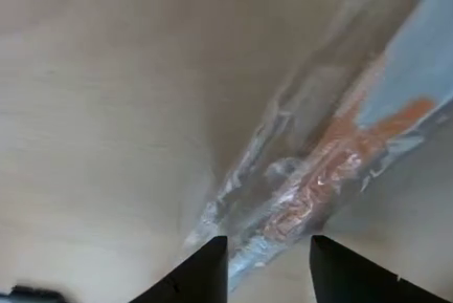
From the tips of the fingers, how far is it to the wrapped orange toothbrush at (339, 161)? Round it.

approximately 0.04 m

